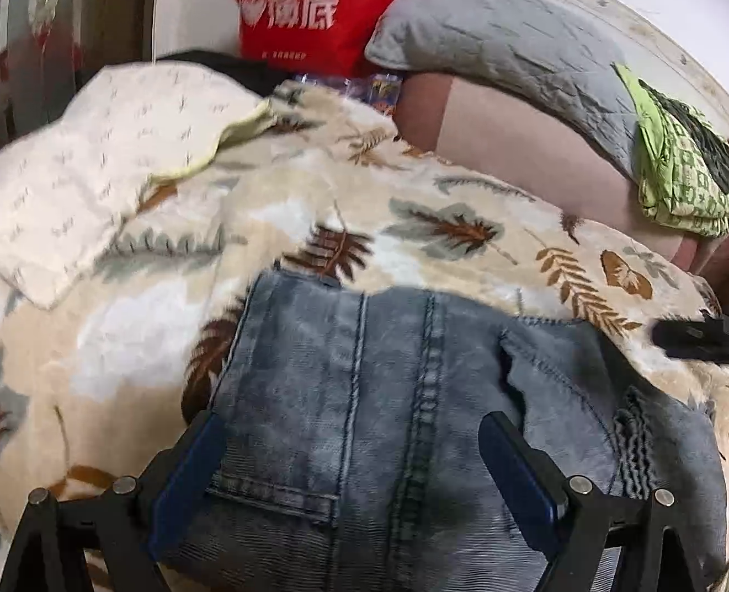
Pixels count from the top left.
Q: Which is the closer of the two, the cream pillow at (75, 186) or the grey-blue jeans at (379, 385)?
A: The grey-blue jeans.
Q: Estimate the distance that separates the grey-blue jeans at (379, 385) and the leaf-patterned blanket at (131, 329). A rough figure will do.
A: 6 in.
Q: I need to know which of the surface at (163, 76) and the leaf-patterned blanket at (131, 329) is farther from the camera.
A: The surface at (163, 76).
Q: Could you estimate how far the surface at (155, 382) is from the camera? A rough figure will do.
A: 6 in.
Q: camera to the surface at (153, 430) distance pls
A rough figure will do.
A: 5 in.
